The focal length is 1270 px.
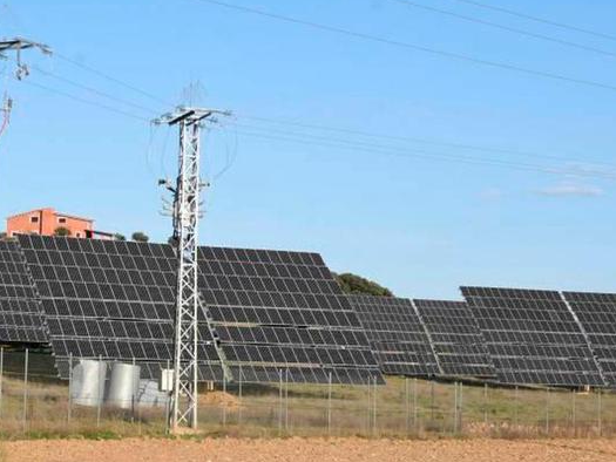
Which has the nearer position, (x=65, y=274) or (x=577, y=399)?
(x=65, y=274)

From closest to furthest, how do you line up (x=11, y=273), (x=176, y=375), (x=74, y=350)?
(x=176, y=375)
(x=74, y=350)
(x=11, y=273)

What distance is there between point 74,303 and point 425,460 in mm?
17959

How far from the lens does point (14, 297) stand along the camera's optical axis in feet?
175

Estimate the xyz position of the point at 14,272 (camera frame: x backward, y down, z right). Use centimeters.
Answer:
(-5593, 184, -1298)

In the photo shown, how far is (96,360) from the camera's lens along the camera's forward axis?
136ft

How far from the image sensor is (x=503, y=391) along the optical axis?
59156 mm

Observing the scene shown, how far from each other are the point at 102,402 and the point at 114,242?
1288 cm

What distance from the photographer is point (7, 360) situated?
54729 mm

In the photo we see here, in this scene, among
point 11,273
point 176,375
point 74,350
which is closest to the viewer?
point 176,375

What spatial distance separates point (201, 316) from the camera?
4720 centimetres

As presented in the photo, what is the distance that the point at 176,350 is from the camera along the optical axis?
34862 millimetres

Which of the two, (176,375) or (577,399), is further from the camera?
(577,399)

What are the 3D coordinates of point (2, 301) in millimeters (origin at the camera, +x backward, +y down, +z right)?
(-52622, 2957, -12706)

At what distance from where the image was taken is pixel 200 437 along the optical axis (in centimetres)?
3475

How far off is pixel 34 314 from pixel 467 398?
1896 cm

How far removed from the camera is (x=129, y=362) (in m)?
43.4

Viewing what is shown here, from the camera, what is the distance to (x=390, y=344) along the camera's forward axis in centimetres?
6821

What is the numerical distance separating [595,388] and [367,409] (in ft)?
69.2

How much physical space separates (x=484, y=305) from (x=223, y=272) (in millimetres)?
16753

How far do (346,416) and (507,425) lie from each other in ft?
17.7

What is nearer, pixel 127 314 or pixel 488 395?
pixel 127 314

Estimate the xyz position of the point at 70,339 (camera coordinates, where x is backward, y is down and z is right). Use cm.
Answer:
(-4338, 372, -813)
